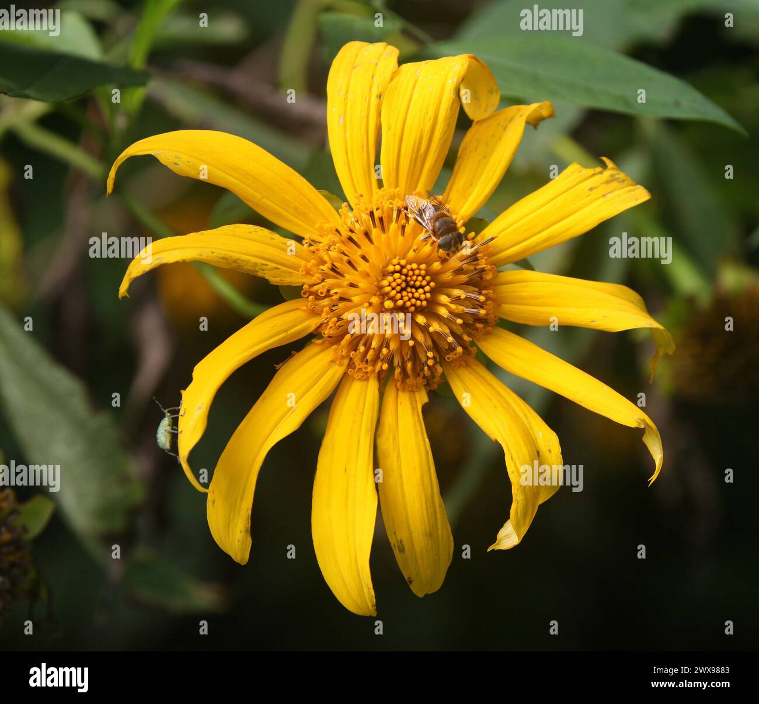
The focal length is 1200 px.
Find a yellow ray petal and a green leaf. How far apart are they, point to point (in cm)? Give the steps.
Yellow ray petal: at (348, 495), depth ≈ 20.5 cm
Green leaf: at (585, 78), depth ≈ 22.4 cm
Offset across the image ≈ 8.7 cm
Depth offset = 22.4 - 20.5 = 1.9 cm
Straight-line distance = √(offset across the image² + depth offset²) = √(8.7² + 1.9²) = 8.9 cm
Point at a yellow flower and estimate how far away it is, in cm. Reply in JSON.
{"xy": [394, 283], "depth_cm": 21.0}
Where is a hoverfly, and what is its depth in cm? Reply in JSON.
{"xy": [435, 222], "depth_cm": 20.6}
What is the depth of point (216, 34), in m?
0.29
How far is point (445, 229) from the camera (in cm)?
20.6
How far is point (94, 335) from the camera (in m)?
0.29
